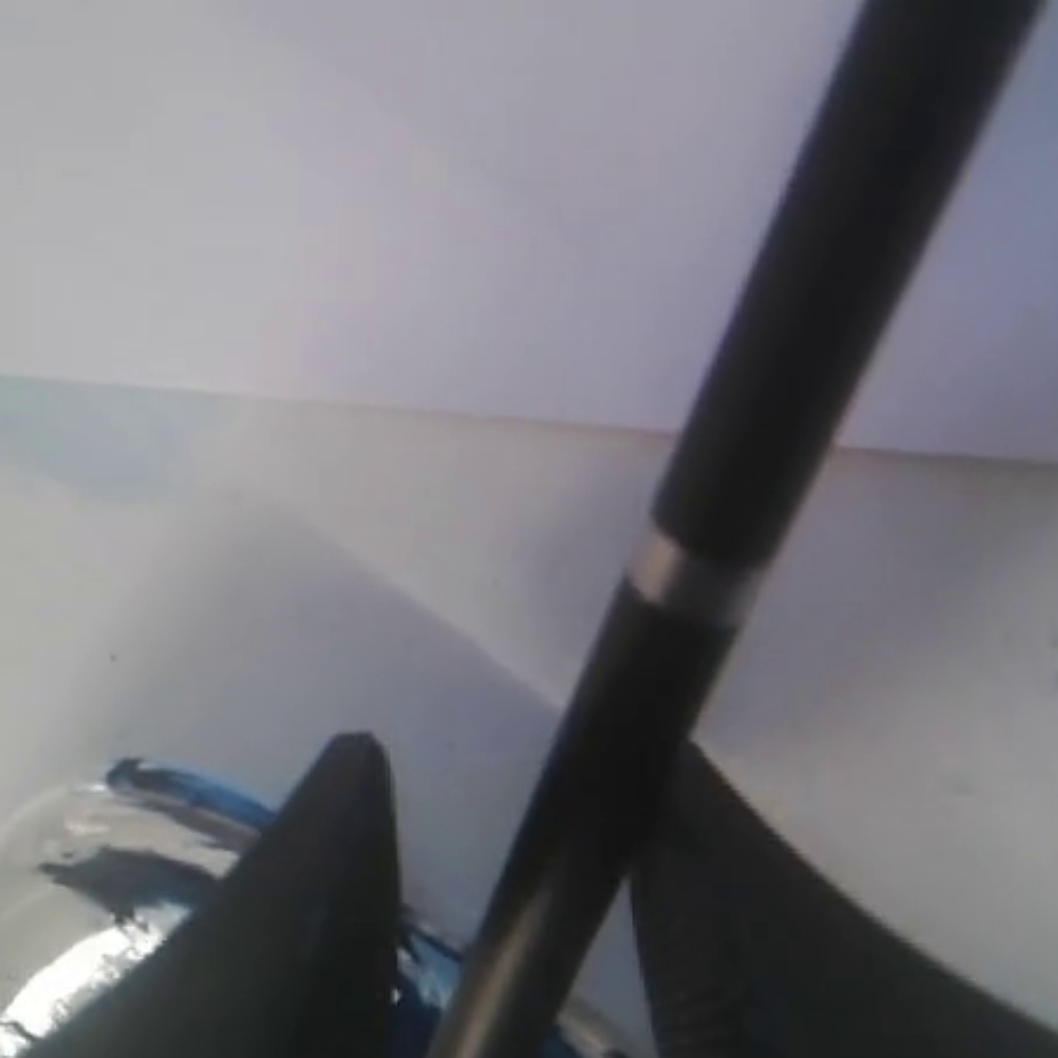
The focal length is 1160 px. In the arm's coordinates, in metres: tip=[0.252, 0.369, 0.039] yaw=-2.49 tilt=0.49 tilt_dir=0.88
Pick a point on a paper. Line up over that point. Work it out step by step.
Paper: at (494, 210)
Spot straight below the gripper: (585, 718)
Offset right in the image ≈ -0.017 m
Offset up in the image ≈ 0.057 m
Image right, in the arm's axes = (cos(yaw), sin(yaw)) = (cos(-2.49), sin(-2.49)) = (-0.795, -0.606)
Image up, in the arm's axes = (-sin(yaw), cos(yaw)) = (0.606, -0.795)
Move = offset right * image right + offset up * image up = -0.017 * (-0.795, -0.606) + 0.057 * (0.606, -0.795) = (0.048, -0.035) m
Target = tip + move = (0.252, 0.369) + (0.048, -0.035) = (0.300, 0.334) m
Distance to move = sqrt(0.048^2 + (-0.035)^2) = 0.059 m
Lined up to begin with (within 0.02 m)? 0.059 >= 0.02, so no
